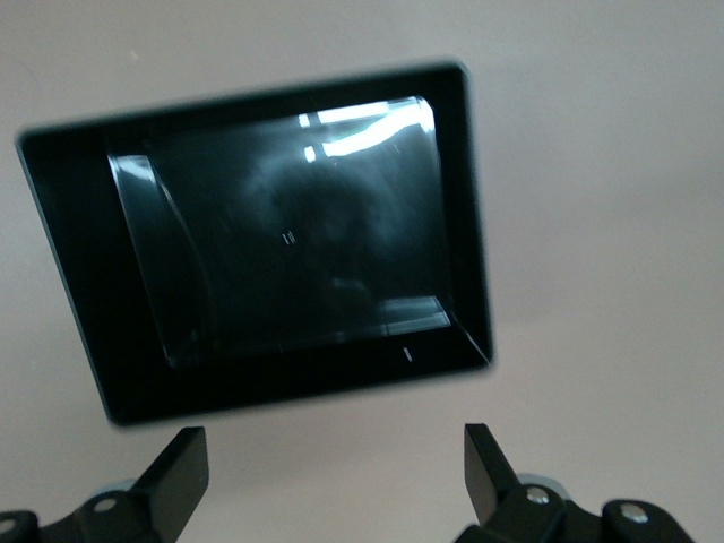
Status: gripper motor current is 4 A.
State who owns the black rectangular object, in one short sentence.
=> I can't tell who owns it from the photo.
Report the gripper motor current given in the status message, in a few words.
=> 4 A
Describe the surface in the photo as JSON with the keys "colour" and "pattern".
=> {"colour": "pale grey-beige", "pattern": "plain"}
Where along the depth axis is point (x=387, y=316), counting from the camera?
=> roughly 17.8 inches
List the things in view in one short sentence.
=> A black, rectangular, screen-like object with a glossy surface lies on a pale surface, with two dark gripper fingers at the bottom edge.
